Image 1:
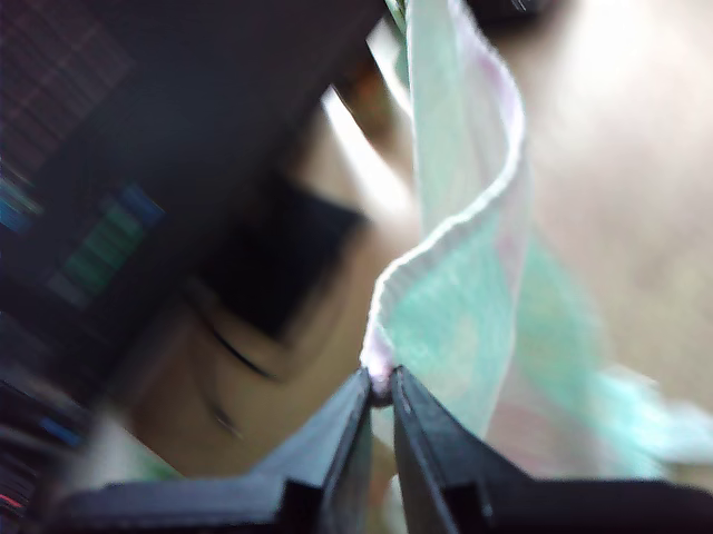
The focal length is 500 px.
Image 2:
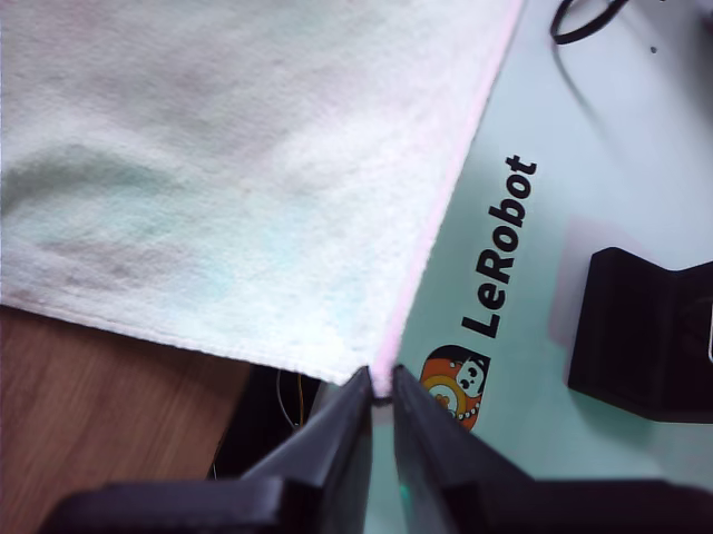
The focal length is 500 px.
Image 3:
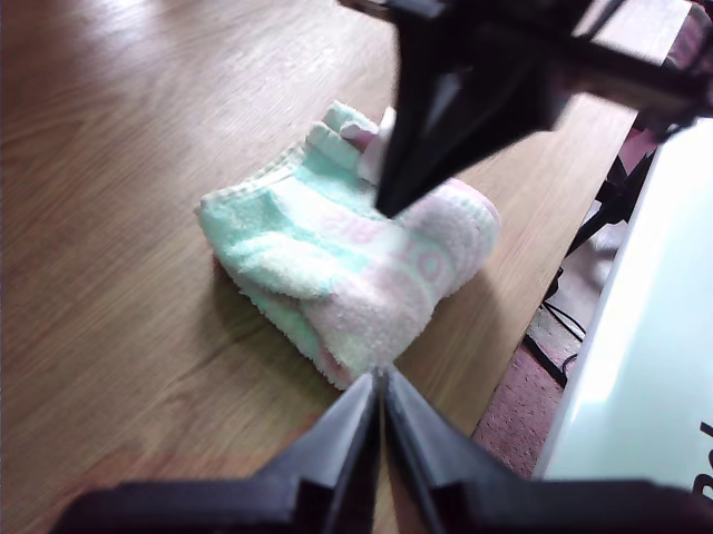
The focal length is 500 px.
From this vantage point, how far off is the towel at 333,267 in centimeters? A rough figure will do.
Around 23 centimetres.
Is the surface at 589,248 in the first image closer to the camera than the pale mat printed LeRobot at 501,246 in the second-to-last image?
No.
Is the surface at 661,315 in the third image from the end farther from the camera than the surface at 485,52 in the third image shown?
Yes.
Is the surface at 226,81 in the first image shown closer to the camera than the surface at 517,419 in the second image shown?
No.
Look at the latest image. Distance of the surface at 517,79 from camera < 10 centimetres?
No.
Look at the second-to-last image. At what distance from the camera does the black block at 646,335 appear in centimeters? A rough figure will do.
Around 28 centimetres.
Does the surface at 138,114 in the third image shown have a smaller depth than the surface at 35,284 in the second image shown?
No.
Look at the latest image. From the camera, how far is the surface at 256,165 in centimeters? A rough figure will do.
Around 30 centimetres.
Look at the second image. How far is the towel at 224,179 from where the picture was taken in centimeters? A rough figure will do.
Around 22 centimetres.
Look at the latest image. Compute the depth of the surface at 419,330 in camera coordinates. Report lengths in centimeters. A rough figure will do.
Around 22 centimetres.
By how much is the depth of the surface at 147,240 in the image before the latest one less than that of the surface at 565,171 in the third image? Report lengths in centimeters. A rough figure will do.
14 centimetres.
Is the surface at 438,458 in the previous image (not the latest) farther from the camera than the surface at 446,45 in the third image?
No.
